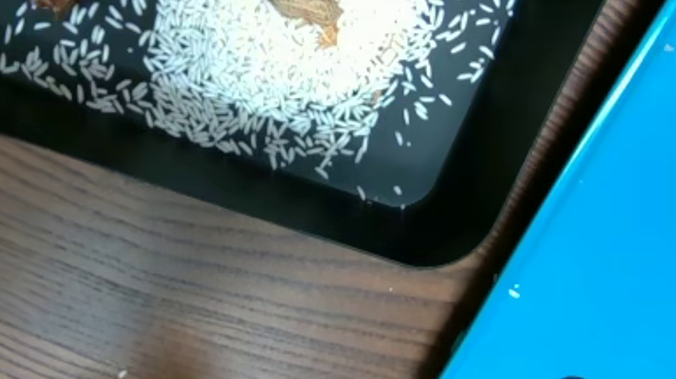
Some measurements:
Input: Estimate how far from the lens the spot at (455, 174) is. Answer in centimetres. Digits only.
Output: 23.8
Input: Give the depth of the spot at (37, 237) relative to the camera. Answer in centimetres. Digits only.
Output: 23.0
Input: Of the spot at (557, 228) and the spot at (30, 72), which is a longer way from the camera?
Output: spot at (557, 228)
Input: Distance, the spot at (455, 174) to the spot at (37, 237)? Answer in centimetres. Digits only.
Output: 17.7
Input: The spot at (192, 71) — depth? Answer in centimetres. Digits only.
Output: 21.6
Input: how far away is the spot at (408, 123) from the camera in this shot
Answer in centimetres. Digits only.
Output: 23.5
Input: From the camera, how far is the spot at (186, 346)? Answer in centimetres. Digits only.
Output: 25.5
